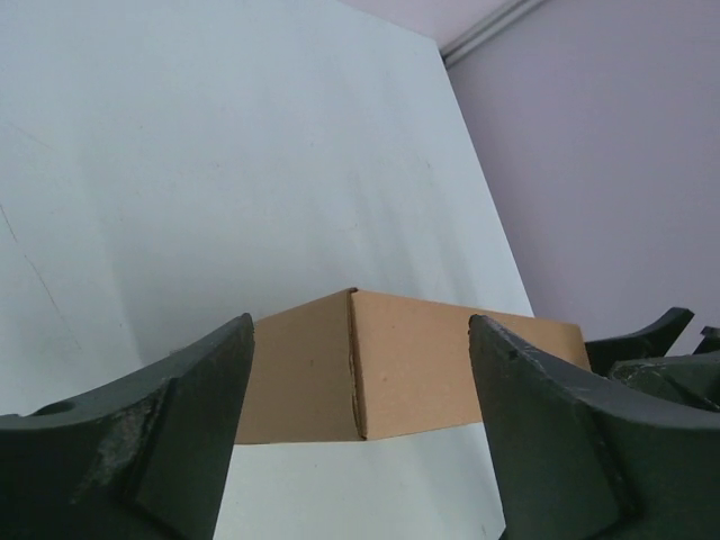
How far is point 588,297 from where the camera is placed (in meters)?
0.752

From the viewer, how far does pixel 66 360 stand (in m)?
0.259

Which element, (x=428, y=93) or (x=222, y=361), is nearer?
(x=222, y=361)

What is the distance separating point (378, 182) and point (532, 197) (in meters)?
0.375

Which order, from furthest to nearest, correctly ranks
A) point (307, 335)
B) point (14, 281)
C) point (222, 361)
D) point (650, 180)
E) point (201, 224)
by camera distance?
point (650, 180) > point (201, 224) > point (14, 281) > point (307, 335) > point (222, 361)

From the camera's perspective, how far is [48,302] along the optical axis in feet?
0.856

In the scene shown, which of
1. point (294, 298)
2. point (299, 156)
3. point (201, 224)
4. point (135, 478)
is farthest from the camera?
point (299, 156)

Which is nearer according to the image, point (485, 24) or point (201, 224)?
point (201, 224)

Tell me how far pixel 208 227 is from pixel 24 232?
0.121m

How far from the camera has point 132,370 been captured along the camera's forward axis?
11.13 inches

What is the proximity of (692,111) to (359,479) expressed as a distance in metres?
0.668

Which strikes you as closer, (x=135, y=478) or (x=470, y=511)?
(x=135, y=478)

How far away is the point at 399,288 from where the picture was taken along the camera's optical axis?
1.653 feet

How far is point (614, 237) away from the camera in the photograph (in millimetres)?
710

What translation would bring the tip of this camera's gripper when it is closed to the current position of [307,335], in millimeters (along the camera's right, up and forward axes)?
(-24, -11, 52)

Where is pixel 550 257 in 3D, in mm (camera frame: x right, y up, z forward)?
(332, 30, 777)

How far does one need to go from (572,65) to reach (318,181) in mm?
511

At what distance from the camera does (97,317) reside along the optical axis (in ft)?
0.907

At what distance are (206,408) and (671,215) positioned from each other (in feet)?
2.481

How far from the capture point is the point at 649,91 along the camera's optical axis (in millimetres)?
644

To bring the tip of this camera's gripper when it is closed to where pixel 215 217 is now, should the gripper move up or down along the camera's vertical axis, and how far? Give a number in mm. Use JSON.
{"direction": "up", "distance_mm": 63}

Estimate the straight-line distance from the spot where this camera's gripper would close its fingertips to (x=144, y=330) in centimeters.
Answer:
20.7

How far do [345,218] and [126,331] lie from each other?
24.9 centimetres

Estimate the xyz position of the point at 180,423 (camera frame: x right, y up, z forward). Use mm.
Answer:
(-38, -31, 92)

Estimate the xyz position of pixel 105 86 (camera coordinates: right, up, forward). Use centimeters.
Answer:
(-19.1, 13.8, 32.1)

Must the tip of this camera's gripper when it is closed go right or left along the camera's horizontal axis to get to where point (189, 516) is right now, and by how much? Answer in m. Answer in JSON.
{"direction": "left", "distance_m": 0.037}

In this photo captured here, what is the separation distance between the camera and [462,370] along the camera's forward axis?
0.227 m
